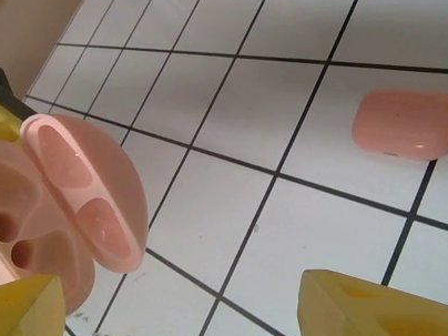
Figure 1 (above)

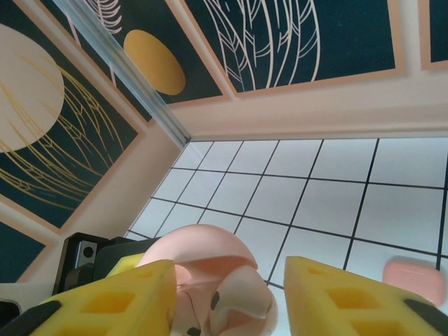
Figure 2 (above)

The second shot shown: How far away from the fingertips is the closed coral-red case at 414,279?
32.1 centimetres
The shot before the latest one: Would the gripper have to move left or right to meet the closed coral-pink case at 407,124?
Right
